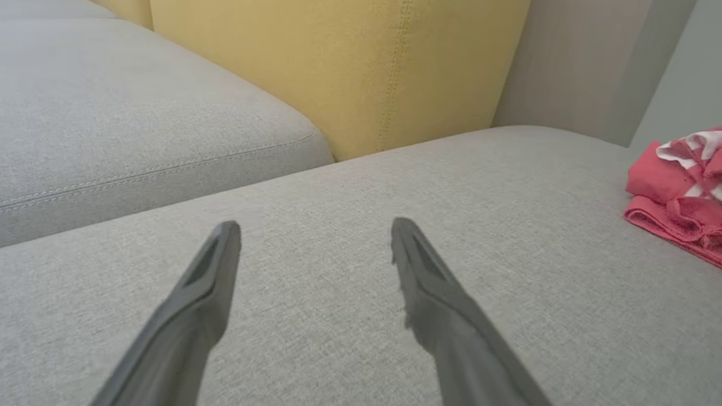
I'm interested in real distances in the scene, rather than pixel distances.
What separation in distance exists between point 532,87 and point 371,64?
0.32m

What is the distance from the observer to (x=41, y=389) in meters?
0.14

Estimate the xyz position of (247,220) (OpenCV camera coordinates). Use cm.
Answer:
(-8.1, 1.3, 26.6)

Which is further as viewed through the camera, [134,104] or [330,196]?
[134,104]

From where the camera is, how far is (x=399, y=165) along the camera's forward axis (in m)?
0.39

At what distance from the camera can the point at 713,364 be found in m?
0.21

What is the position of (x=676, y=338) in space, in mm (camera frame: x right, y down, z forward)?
(168, 73, 219)

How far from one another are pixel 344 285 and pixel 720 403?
183 mm

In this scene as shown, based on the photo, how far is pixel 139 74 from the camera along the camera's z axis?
56.5 centimetres

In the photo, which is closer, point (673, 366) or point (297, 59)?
point (673, 366)

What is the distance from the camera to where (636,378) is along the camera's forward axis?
0.626ft

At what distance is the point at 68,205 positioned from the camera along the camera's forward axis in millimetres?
340

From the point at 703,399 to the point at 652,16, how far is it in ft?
1.90

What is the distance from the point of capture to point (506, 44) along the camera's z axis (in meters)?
0.62

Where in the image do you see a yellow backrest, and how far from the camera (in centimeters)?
[345,17], 53.2 centimeters

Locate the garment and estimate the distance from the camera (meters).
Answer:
(721,213), 0.293 meters

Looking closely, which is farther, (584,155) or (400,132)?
(400,132)

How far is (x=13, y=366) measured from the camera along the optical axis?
0.476 feet

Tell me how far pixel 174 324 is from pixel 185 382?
11mm
